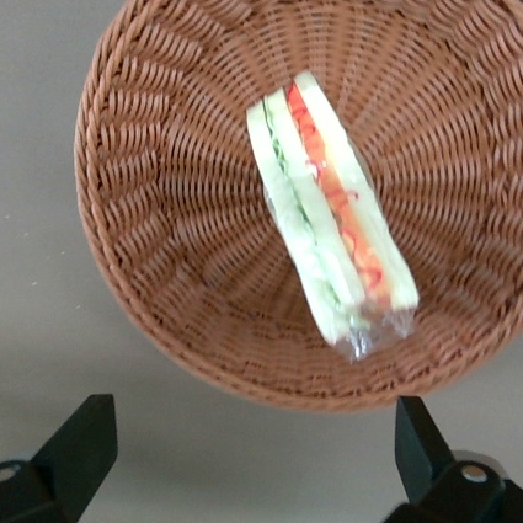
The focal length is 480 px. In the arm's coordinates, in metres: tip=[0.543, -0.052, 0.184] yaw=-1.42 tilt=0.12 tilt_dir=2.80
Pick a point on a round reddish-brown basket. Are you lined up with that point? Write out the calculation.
Round reddish-brown basket: at (443, 62)
Going straight down, the gripper lands at: (289, 260)
Gap right in the image ~ 0.095 m
Gap up in the image ~ 0.125 m
Image right, in the arm's axes = (cos(yaw), sin(yaw)) = (cos(-1.42), sin(-1.42)) = (0.150, -0.989)
Image up, in the arm's axes = (-sin(yaw), cos(yaw)) = (0.989, 0.150)
Move = gap right * image right + gap up * image up = 0.095 * (0.150, -0.989) + 0.125 * (0.989, 0.150) = (0.138, -0.075) m
New position = tip + move = (0.543, -0.052) + (0.138, -0.075) = (0.681, -0.127) m
Length of the move = sqrt(0.138**2 + (-0.075)**2) = 0.157 m
Lined up (within 0.02 m)? 0.157 >= 0.02, so no
